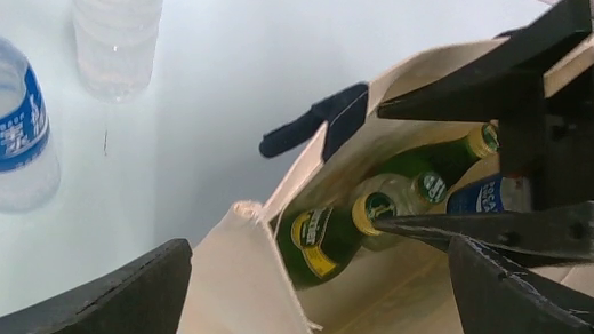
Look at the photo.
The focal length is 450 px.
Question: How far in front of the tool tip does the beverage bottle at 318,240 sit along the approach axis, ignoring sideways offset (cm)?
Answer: Approximately 10.4 cm.

